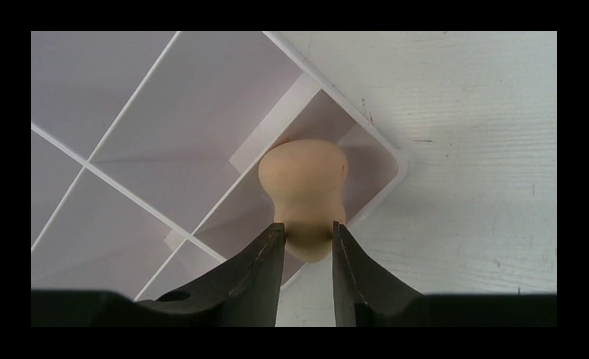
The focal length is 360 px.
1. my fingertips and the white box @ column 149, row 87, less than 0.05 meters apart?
no
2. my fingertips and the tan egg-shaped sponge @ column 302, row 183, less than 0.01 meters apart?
no
